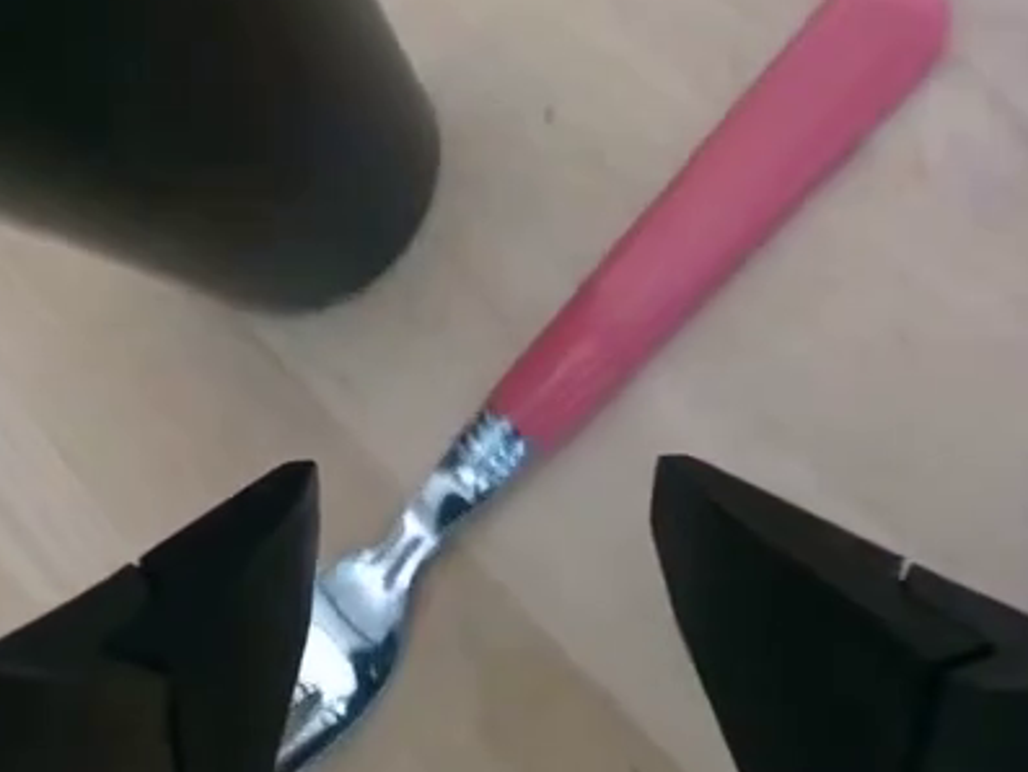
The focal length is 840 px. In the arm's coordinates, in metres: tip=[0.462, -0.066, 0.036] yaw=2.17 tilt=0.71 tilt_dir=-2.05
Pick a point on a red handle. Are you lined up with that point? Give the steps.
Red handle: pixel (726, 172)
Where the gripper would land if it went straight down: (542, 507)
Error right in the picture ~ 0.033 m
Error up in the picture ~ 0.052 m
Picture right, in the arm's axes = (cos(yaw), sin(yaw)) = (cos(2.17), sin(2.17)) = (-0.564, 0.826)
Picture up, in the arm's axes = (-sin(yaw), cos(yaw)) = (-0.826, -0.564)
Move = error right * picture right + error up * picture up = 0.033 * (-0.564, 0.826) + 0.052 * (-0.826, -0.564) = (-0.062, -0.002) m
Goal = tip + move = (0.462, -0.066) + (-0.062, -0.002) = (0.400, -0.068) m
Distance to move = sqrt((-0.062)**2 + (-0.002)**2) = 0.062 m
Lined up (within 0.02 m)? 0.062 >= 0.02, so no
